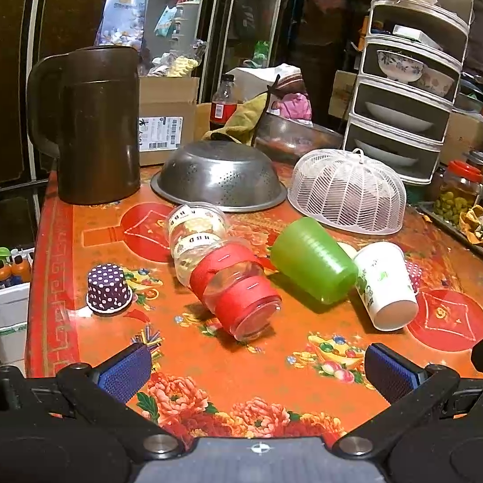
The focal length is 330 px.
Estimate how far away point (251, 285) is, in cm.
27.9
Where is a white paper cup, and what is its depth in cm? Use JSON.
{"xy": [384, 284], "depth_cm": 32.2}
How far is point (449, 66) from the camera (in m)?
0.507
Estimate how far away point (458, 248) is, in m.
0.564
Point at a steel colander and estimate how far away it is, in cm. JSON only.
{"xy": [233, 176], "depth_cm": 53.0}
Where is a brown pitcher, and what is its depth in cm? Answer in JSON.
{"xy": [83, 94], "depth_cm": 39.8}
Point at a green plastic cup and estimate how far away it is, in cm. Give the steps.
Pixel: (305, 253)
Opposite edges: (281, 233), (350, 288)
Size in the image = sqrt((350 - 281)^2 + (288 - 233)^2) = 88 px
Physical size: about 9.5 cm
Distance = focal length * physical size / size in the image = 330 * 9.5 / 88 = 35.6 cm
